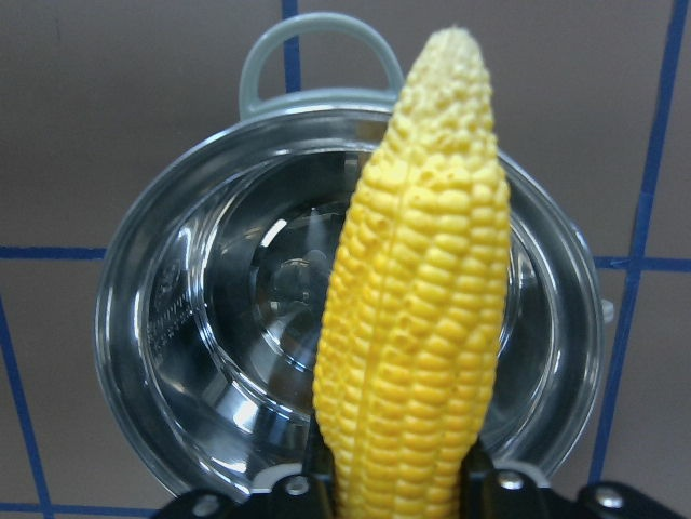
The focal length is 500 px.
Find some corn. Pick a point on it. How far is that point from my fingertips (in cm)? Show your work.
Where the fingertips would meet: pixel (387, 440), depth ≈ 16.0 cm
Corn: pixel (408, 346), depth ≈ 10.8 cm
Forward = object depth − fingertip depth = 10.8 − 16.0 = -5.2 cm
Right of the fingertips ≈ 0.1 cm
Down from the fingertips ≈ -3.9 cm
Straight-line distance = √(forward² + right² + down²) = √((-5.2)² + 0.1² + (-3.9)²) = 6.5 cm
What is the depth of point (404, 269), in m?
0.11
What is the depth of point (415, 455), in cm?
11.5
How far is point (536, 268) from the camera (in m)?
0.24
